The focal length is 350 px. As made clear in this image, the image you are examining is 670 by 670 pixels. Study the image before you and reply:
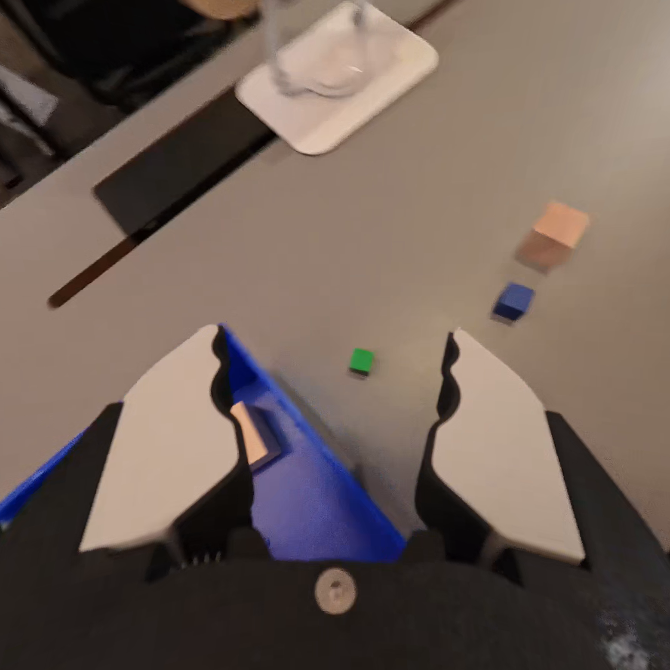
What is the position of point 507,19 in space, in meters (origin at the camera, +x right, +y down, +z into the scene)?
(0.224, -0.407, 0.472)

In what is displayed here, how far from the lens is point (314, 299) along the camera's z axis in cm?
37.8

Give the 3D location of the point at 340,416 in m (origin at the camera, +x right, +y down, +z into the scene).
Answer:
(0.006, 0.083, 0.337)

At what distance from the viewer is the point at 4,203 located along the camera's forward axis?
1.47 meters

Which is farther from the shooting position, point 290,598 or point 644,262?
point 644,262

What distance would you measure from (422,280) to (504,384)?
0.29 meters

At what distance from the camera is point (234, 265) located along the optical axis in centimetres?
40.1

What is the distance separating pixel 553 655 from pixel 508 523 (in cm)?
2.1

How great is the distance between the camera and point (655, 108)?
1.334ft

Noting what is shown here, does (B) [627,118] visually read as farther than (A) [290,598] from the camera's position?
Yes

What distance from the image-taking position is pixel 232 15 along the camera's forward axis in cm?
30.9

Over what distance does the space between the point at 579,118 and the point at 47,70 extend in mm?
2240

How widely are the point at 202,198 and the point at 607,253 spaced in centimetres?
45.6

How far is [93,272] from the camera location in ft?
1.37

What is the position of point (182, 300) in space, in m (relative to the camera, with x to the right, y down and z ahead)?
(-0.171, -0.036, 0.394)

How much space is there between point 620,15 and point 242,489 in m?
0.69

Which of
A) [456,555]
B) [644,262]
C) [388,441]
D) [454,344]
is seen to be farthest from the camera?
[644,262]

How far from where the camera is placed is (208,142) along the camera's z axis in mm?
460

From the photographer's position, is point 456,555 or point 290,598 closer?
point 290,598

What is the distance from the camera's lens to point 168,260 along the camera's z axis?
41.2 cm

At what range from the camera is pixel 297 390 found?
34.9 cm

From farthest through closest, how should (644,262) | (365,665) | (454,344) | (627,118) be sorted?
1. (627,118)
2. (644,262)
3. (454,344)
4. (365,665)

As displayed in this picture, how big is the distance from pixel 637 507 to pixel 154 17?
4.769 feet
